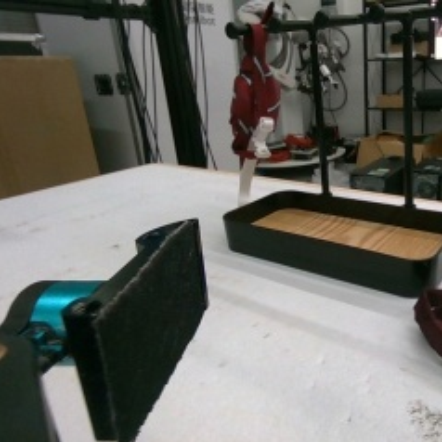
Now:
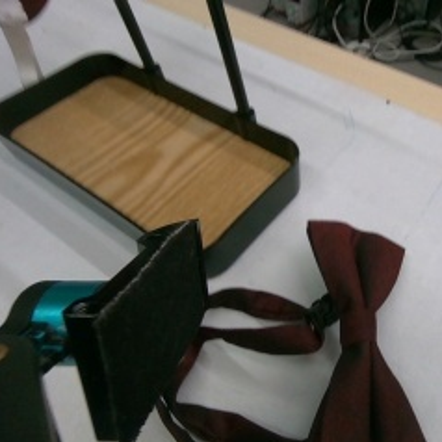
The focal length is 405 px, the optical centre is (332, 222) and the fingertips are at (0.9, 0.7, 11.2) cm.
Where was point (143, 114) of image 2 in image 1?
[322, 222]
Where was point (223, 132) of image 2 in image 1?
[387, 226]
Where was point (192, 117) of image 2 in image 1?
[359, 221]
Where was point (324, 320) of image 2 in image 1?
out of view
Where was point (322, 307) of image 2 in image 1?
out of view
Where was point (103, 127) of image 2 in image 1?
[297, 228]
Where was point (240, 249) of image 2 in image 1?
out of view
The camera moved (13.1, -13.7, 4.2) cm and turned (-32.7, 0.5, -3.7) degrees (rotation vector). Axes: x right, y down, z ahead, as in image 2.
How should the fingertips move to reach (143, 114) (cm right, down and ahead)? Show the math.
Match in image 1: (322, 222)
Lens distortion: small
Corrected for the turn = (322, 222) rotated by (32.7, -0.5, 3.7) degrees = (325, -39)
Disparity in x = 325 - 143 = 182 px
Pixels from centre = 325 - 332 = -7 px
Depth = (focal length · move right - pixels from centre · move ahead) / disparity = (405 · 13.1 - (-7) · 4.2) / 182 = (5305.5 - (-29.4)) / 182 = 5334.9 / 182 = 29.3 cm
Right of the camera = (x - centre x) · depth / focal length = (143 - 332) · 29.3 / 405 = -13.7 cm
Down from the camera = (y - centre y) · depth / focal length = (114 - 222) · 29.3 / 405 = -7.8 cm
From the fingertips = (right, down, depth) - fingertips = (-13.7, -7.8, 29.3) - (0.9, 0.7, 11.2) = (-14.6, -8.5, 18.1) cm
Between the fingers? no
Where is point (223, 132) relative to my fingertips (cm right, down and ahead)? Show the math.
Match in image 1: (387, 226)
Lens distortion: small
Corrected for the turn = (387, 226) rotated by (32.7, -0.5, 3.7) degrees = (401, -27)
Disparity in x = 401 - 223 = 178 px
Pixels from centre = 401 - 332 = 69 px
Depth = (focal length · move right - pixels from centre · move ahead) / disparity = (405 · 13.1 - 69 · 4.2) / 178 = (5305.5 - 289.8) / 178 = 5015.7 / 178 = 28.2 cm
Right of the camera = (x - centre x) · depth / focal length = (223 - 332) · 28.2 / 405 = -7.6 cm
Down from the camera = (y - centre y) · depth / focal length = (132 - 222) · 28.2 / 405 = -6.3 cm
From the fingertips = (right, down, depth) - fingertips = (-7.6, -6.3, 28.2) - (0.9, 0.7, 11.2) = (-8.5, -7.0, 17.0) cm
Between the fingers? no
